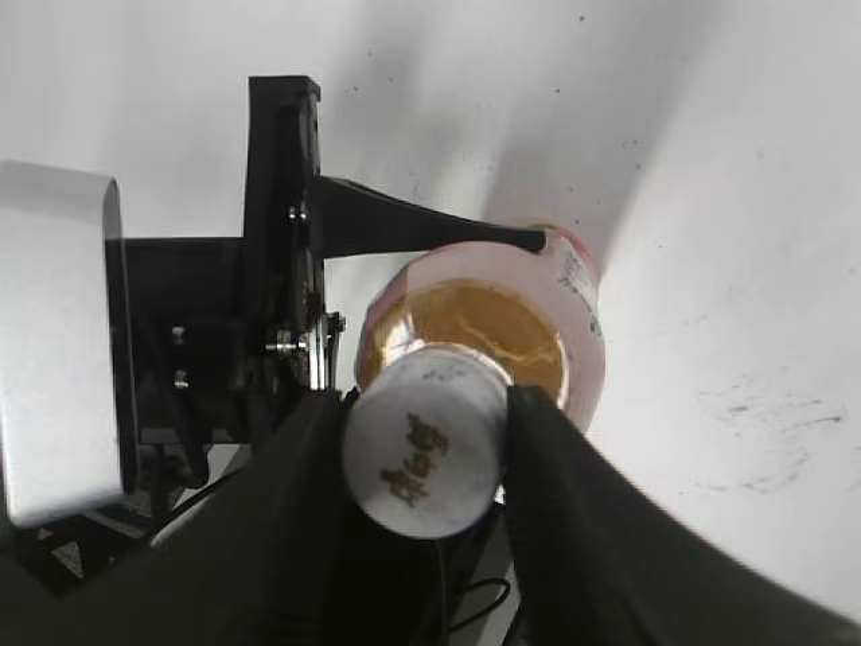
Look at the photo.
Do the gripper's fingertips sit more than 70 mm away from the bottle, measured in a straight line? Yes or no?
no
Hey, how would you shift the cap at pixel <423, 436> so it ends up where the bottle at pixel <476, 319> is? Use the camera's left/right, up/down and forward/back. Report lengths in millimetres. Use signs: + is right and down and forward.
12, -18, 40
